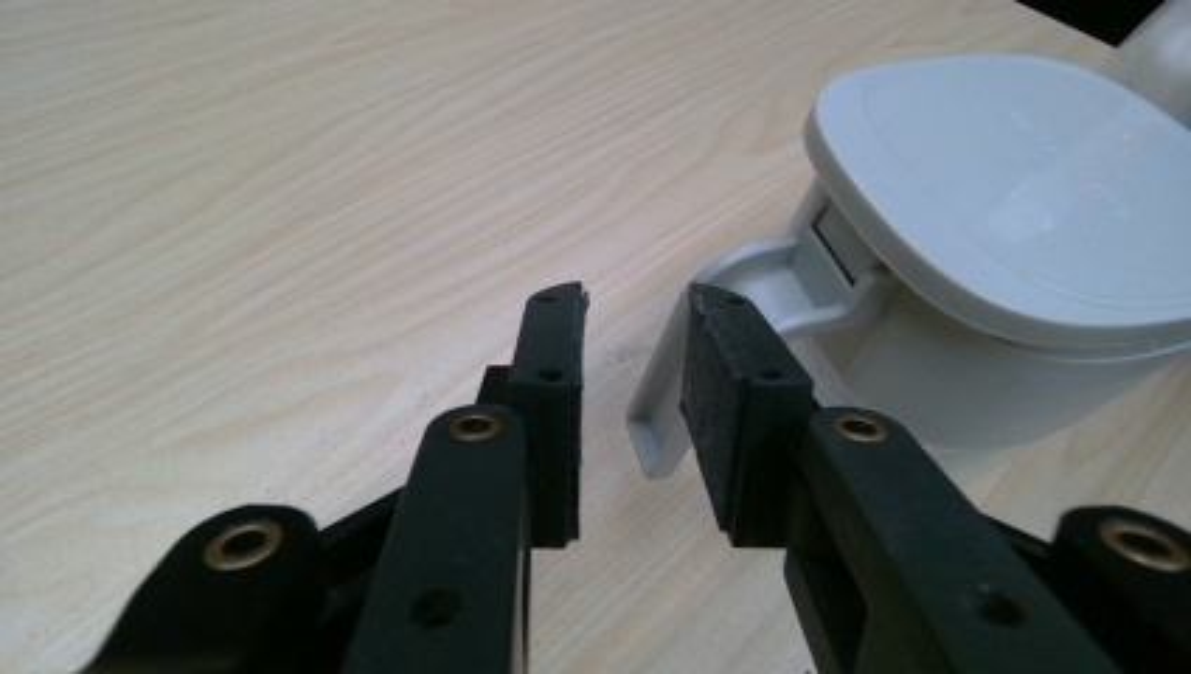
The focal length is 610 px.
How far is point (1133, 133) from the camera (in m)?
0.128
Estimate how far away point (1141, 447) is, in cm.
22.2
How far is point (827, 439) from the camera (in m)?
0.067
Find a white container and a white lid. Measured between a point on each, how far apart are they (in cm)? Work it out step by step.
White container: pixel (978, 271), depth ≈ 9.9 cm
White lid: pixel (1004, 167), depth ≈ 11.5 cm
Difference in the image plane ≈ 2.7 cm
Depth difference = 11.5 − 9.9 = 1.6 cm
Total distance = √(difference in the image plane² + depth difference²) = √(2.7² + 1.6²) = 3.1 cm
